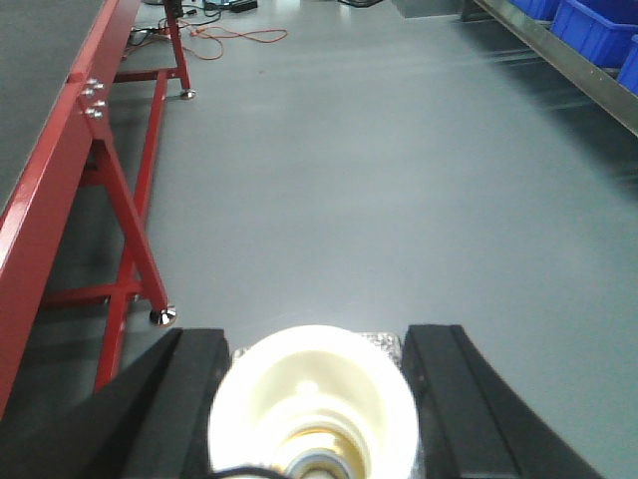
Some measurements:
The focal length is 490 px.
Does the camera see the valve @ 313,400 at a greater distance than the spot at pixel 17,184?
No.
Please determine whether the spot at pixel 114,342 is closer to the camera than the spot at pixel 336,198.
Yes.
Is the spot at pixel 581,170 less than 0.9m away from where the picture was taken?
No.
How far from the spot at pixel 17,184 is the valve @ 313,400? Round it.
0.7m.
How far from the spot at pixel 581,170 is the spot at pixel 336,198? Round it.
1.0m.
